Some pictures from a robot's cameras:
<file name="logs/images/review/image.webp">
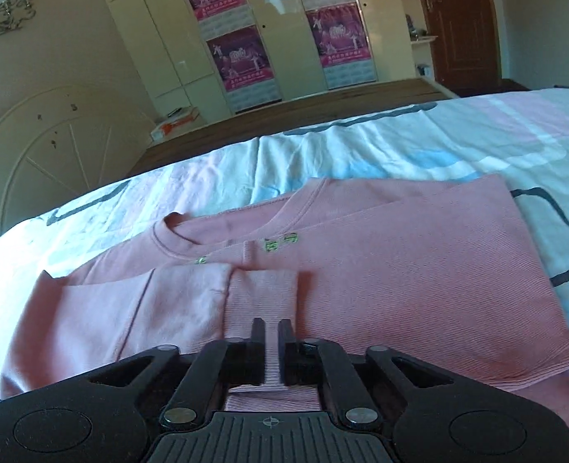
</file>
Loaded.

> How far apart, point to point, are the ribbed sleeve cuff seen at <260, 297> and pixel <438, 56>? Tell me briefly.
Roughly 3.1 m in a straight line.
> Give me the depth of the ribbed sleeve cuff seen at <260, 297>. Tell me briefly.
Close to 0.2 m.
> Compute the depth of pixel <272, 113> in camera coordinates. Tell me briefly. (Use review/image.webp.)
1.7 m from the camera.
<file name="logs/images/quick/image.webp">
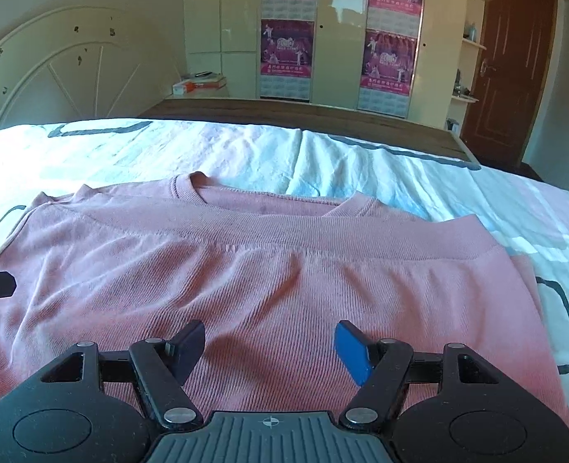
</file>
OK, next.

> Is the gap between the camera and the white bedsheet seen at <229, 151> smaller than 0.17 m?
nope
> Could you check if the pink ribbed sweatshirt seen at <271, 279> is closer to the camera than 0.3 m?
yep
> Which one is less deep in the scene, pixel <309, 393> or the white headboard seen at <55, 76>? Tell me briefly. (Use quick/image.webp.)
Pixel <309, 393> is nearer.
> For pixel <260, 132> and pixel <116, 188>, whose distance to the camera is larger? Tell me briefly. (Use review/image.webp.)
The farther one is pixel <260, 132>.
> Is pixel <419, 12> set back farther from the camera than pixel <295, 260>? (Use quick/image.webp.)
yep
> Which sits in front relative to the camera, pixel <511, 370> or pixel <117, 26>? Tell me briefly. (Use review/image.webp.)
The closer one is pixel <511, 370>.
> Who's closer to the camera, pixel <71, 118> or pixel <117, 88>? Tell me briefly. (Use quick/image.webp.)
Pixel <71, 118> sits closer.
